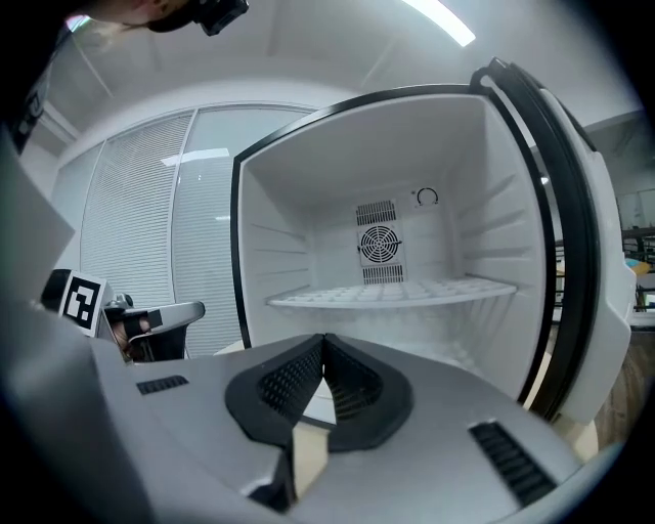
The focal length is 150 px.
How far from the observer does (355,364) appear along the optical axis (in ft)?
0.24

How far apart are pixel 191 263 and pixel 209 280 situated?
0.505ft

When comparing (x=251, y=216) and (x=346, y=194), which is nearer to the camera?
(x=251, y=216)

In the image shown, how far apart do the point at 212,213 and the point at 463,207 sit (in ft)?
3.76

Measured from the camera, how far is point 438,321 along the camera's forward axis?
28.9 cm

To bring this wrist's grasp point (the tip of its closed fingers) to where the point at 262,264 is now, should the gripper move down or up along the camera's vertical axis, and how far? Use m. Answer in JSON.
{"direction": "up", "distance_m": 0.047}

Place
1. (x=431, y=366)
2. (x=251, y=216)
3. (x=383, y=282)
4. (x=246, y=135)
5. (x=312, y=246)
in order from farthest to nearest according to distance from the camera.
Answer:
1. (x=246, y=135)
2. (x=312, y=246)
3. (x=383, y=282)
4. (x=251, y=216)
5. (x=431, y=366)

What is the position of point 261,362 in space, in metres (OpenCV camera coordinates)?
(-0.032, 0.050, 0.064)

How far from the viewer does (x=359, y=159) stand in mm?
227

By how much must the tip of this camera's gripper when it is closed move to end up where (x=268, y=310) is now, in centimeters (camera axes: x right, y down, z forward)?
(-9.3, 3.1, 13.9)

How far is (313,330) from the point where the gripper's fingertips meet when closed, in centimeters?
27.9

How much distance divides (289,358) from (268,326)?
19.6 centimetres

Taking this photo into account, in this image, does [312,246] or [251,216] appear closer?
[251,216]

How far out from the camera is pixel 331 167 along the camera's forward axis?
246mm

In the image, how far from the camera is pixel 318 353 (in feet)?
0.31

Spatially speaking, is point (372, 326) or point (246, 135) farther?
point (246, 135)

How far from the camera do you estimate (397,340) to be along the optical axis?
322mm

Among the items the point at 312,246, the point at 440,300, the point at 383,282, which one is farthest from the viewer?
the point at 312,246

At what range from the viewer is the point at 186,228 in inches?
29.43

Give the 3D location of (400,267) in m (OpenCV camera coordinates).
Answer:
(0.160, 0.015, 0.321)

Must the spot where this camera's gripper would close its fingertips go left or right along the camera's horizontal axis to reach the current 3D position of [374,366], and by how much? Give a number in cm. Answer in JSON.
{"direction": "right", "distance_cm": 2.9}

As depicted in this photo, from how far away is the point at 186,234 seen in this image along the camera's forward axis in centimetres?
74.8

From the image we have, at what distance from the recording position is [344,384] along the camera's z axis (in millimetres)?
79

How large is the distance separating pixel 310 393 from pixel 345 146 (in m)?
0.29

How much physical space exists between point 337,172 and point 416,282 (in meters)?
0.27

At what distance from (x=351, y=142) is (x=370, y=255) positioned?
0.735 ft

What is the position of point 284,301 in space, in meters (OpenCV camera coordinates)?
(-0.069, 0.064, 0.235)
